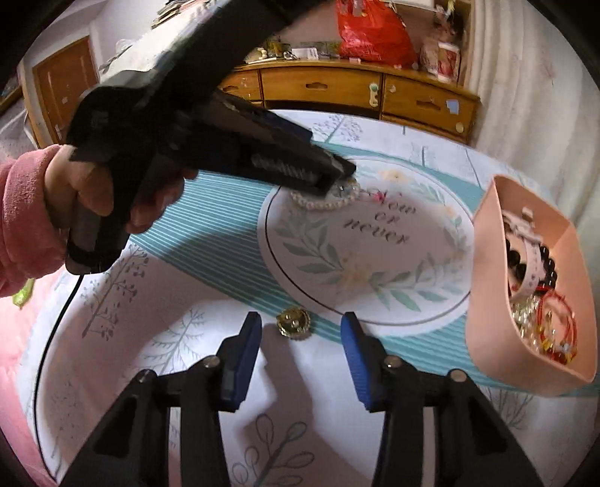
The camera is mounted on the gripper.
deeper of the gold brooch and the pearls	The pearls.
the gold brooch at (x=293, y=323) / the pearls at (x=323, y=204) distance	10.6 cm.
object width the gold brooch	1.9 cm.
